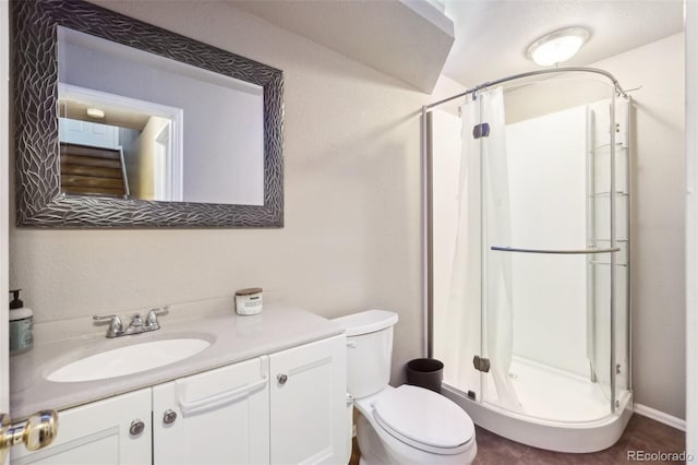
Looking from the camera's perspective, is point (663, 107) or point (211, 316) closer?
point (211, 316)

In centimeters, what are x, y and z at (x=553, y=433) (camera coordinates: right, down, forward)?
(112, 110, 170)

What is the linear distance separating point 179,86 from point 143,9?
11.2 inches

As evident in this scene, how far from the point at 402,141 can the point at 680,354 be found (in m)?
2.21

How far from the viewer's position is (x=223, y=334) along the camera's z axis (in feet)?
3.63

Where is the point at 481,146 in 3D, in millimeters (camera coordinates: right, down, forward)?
(834, -539, 1951)

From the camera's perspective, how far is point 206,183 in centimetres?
135

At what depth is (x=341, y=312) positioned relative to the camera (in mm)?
1807

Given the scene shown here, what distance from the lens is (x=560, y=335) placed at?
2379 millimetres

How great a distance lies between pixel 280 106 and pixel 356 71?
2.08 feet

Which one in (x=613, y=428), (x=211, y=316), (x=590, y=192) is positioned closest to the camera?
(x=211, y=316)

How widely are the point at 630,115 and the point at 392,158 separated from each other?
1.65 meters

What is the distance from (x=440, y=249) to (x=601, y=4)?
5.40ft

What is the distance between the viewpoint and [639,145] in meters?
2.11

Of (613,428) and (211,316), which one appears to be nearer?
(211,316)

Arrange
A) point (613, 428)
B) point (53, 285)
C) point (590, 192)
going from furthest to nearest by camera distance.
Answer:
point (590, 192) > point (613, 428) > point (53, 285)

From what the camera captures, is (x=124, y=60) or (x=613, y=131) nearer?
(x=124, y=60)

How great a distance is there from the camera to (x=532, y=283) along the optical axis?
2.52 meters

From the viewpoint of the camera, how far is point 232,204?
1415 mm

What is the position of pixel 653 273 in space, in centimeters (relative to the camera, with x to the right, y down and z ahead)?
(202, 27, 205)

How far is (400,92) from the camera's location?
84.4 inches

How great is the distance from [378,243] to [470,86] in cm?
169

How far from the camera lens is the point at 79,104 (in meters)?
1.09
